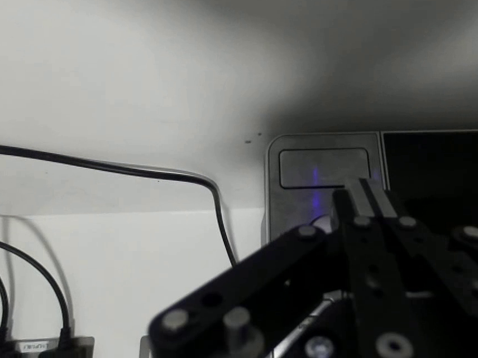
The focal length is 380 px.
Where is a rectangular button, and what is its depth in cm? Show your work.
Pixel: (316, 167)
Opposite edges: (280, 169), (369, 167)
Size in the image = √((369 − 280)² + (169 − 167)²) = 89 px
Actual size ≈ 6.0 cm
Depth = focal length × actual size ÷ size in the image = 380 × 6.0 ÷ 89 = 25.6 cm
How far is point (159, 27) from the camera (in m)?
0.176
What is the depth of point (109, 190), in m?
0.438
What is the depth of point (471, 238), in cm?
11.7
